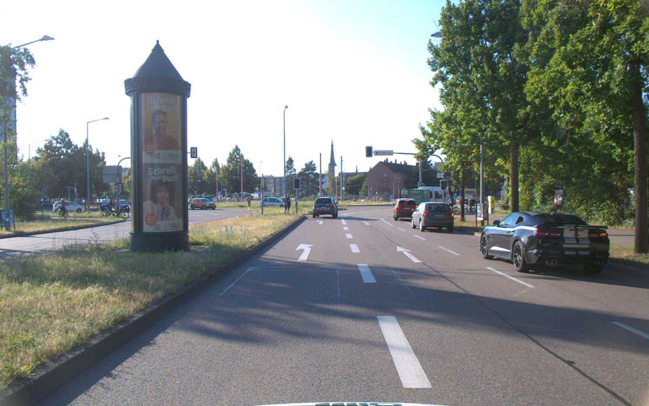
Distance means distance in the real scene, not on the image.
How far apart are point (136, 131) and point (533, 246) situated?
10063mm

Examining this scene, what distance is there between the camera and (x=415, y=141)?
36.6 m

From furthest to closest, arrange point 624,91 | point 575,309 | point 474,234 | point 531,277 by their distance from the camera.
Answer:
point 474,234 → point 624,91 → point 531,277 → point 575,309

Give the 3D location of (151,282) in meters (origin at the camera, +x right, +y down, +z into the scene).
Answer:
(-2.75, 1.21, 8.46)

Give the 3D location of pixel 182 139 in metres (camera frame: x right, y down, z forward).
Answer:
(-3.94, -1.54, 14.56)

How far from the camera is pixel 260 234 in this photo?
20.1m

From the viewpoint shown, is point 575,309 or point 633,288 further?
point 633,288

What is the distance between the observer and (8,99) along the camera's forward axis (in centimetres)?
2585

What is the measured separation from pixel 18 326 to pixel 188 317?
2126mm

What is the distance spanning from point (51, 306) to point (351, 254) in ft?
31.9

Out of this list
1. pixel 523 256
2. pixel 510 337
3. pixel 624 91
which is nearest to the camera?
pixel 510 337

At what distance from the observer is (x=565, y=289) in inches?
392

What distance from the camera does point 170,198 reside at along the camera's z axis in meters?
14.2

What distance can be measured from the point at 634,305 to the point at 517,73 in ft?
51.8

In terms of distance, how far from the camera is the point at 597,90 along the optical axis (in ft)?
45.3

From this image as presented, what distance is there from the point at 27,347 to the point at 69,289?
115 inches

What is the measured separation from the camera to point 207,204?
236ft

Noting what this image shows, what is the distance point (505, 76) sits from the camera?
22.5 meters

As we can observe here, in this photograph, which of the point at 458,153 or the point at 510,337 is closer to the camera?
the point at 510,337

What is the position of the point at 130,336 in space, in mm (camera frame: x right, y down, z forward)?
(-2179, 1425, 5961)

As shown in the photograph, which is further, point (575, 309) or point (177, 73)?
point (177, 73)

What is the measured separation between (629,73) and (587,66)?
1161mm

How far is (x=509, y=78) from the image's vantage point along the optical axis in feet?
74.0
